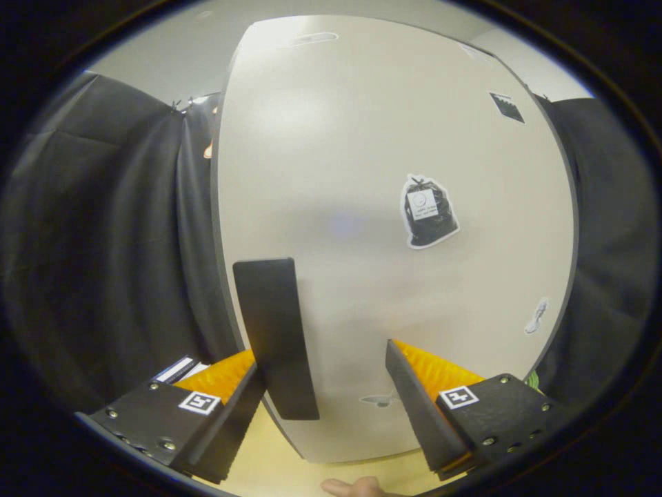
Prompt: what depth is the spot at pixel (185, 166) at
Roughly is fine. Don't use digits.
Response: seven hundred sixteen millimetres

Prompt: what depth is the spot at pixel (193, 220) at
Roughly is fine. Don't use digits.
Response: seven hundred thirty-two millimetres

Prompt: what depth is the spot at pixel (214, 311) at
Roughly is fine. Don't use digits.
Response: seven hundred sixty-five millimetres

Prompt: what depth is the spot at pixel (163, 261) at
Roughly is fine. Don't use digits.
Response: six hundred forty millimetres

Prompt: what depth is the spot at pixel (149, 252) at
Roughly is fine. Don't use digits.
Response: five hundred eighty millimetres

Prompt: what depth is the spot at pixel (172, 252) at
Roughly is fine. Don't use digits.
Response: six hundred ninety-one millimetres

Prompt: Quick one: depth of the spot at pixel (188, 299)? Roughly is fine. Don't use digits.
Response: seven hundred thirty-two millimetres

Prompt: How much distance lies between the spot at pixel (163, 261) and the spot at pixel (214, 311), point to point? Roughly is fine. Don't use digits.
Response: two hundred ninety-five millimetres

